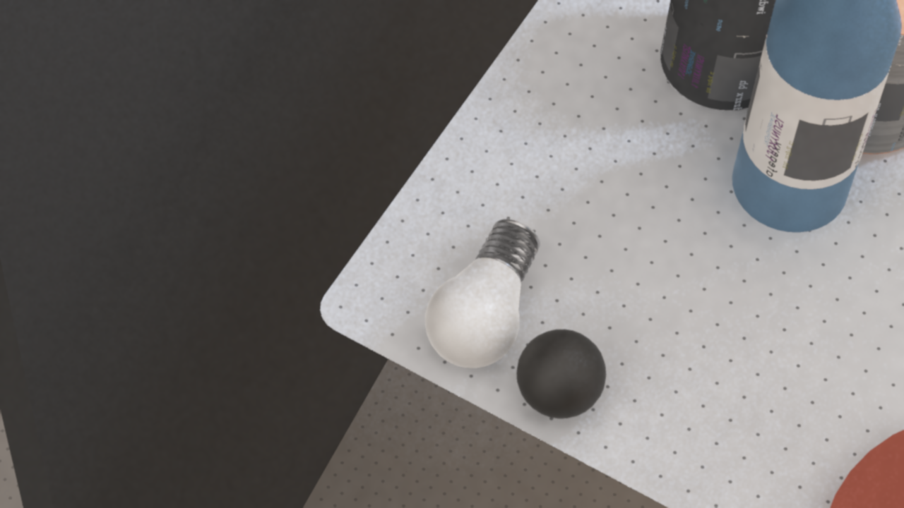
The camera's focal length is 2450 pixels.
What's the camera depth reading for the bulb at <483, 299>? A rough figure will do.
about 116 centimeters
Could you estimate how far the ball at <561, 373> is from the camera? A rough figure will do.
about 115 centimeters
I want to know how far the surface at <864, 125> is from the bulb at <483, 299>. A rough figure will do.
about 20 centimeters
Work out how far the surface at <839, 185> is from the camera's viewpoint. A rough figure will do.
about 122 centimeters
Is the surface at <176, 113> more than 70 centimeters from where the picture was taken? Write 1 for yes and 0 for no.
1
